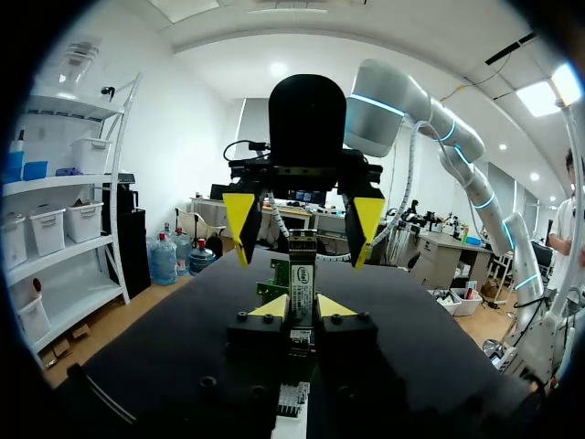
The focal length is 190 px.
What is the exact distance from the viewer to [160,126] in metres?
1.550

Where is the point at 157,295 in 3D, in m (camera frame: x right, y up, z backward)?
(-1.249, -0.626, -1.238)

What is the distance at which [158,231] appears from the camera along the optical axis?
6.214ft

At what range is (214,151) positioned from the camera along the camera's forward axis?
9.399 feet

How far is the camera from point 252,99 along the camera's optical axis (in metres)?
2.866

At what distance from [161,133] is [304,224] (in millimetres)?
2141

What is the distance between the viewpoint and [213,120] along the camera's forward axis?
258.1cm

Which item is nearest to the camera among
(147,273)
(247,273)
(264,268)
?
(247,273)

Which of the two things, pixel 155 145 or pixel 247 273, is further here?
pixel 155 145

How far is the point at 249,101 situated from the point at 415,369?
3.765 metres

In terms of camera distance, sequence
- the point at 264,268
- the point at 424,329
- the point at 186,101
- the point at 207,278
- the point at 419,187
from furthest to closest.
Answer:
the point at 419,187
the point at 186,101
the point at 264,268
the point at 207,278
the point at 424,329

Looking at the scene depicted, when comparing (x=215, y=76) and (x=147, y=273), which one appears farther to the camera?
(x=215, y=76)

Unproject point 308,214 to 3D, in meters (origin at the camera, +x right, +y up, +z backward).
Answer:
(0.086, 0.116, -2.410)

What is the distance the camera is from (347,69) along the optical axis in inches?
67.41

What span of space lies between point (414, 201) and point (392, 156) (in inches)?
44.76

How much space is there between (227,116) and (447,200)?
4.200 metres

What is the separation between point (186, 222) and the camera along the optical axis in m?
1.897

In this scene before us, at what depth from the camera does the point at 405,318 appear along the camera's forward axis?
36.7 centimetres

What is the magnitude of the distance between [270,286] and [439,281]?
84.12 inches

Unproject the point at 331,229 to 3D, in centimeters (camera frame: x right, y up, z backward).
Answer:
(45.9, -8.3, -295.3)

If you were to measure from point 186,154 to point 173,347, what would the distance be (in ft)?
8.784

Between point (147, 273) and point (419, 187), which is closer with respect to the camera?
point (147, 273)

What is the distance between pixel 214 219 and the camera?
3.230m
